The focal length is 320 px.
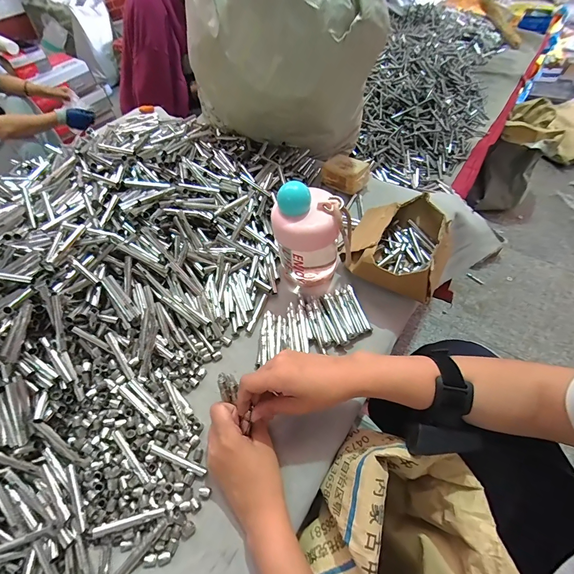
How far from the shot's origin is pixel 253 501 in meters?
0.30

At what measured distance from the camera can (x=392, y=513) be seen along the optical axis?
1.458 feet

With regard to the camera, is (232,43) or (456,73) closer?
(232,43)

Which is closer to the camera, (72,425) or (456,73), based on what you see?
(72,425)

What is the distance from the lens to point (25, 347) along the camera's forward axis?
35.8 cm

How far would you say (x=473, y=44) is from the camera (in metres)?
1.66

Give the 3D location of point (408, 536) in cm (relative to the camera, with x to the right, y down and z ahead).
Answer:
(15.3, 31.3, 39.8)

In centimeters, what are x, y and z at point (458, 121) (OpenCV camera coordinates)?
(60.4, -58.4, 111.8)

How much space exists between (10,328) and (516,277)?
1.58m

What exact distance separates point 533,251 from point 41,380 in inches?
68.34

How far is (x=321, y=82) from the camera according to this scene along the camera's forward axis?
1.658 ft

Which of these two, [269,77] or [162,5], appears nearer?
[269,77]

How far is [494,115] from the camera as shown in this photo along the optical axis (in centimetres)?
122.9

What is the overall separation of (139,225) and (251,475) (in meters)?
0.36

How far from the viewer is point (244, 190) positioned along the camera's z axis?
57.4cm

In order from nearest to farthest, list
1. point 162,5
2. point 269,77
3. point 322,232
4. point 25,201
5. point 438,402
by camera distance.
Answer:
point 438,402 < point 322,232 < point 25,201 < point 269,77 < point 162,5

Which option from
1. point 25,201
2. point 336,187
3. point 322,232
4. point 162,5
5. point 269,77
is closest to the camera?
point 322,232

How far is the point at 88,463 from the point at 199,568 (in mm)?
157

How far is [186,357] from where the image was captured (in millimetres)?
422

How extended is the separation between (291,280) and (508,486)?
0.36 m

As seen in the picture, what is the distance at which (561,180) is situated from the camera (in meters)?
1.73

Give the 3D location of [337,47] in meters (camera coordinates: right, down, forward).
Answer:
(0.070, -0.333, 0.440)

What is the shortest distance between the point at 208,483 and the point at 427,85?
1.25 metres
